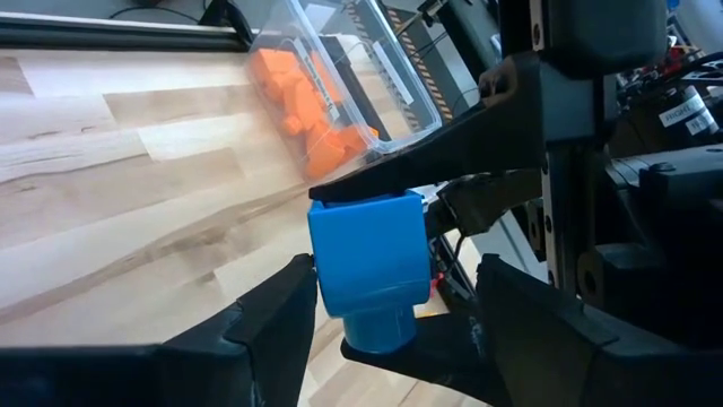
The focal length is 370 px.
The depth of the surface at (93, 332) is 30.3 cm.
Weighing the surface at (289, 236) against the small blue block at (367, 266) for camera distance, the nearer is the small blue block at (367, 266).
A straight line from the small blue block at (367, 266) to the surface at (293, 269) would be 2.6 cm long.
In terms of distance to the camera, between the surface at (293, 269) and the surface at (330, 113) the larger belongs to the surface at (330, 113).
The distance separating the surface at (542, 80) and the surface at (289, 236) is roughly 41.0 cm.
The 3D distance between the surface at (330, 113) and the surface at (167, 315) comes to 28.5 cm.
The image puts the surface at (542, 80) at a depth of 9.1 cm.
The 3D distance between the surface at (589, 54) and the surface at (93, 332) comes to 38.2 cm.
